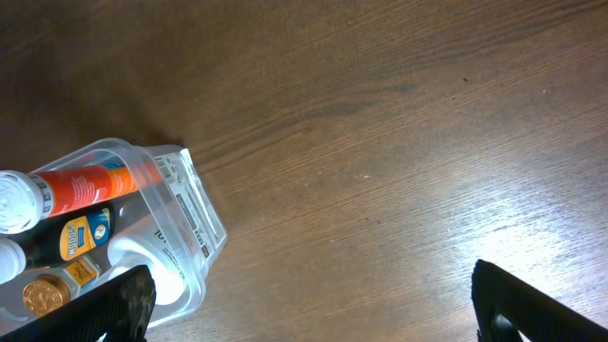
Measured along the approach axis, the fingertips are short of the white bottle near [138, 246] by 10 cm.
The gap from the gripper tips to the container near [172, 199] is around 16 cm.
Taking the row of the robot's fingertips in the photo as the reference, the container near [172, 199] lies above it.
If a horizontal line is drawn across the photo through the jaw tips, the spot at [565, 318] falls below it.
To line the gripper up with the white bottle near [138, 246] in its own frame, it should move 11 cm to the left and 6 cm down.
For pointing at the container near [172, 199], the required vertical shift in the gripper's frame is down.
